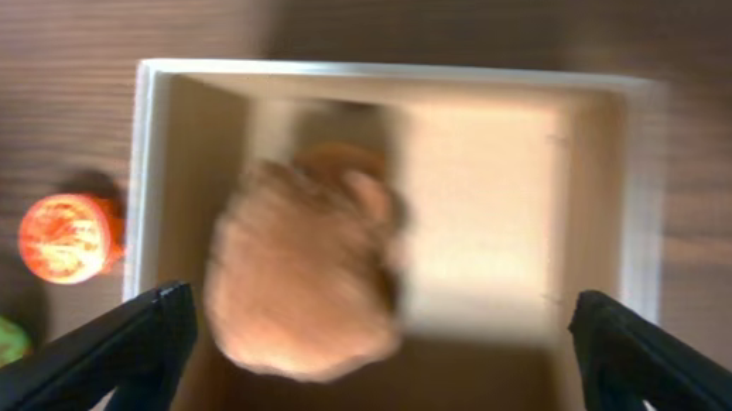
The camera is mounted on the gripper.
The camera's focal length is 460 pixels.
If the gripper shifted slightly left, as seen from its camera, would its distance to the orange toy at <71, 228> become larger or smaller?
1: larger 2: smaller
2
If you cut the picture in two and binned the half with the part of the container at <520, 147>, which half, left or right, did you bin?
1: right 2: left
1
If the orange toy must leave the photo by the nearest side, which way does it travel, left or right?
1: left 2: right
1
